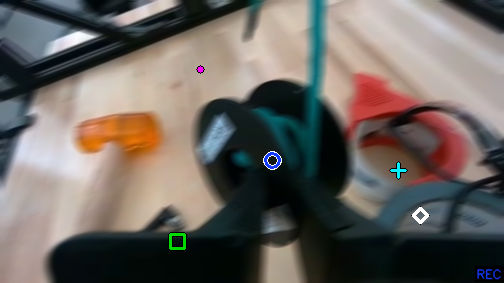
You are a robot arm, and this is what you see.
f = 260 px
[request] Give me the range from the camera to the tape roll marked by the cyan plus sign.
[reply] Approximately 23.5 cm.
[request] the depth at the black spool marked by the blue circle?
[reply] Close to 9.1 cm.
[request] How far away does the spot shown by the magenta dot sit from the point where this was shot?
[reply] Roughly 38.5 cm.
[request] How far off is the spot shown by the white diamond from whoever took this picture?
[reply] That's 15.3 cm.
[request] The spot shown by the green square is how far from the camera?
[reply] 3.5 cm or so.
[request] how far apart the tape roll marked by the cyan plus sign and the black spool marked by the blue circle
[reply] Close to 19.5 cm.
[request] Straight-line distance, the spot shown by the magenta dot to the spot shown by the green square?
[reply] I'd say 37.6 cm.
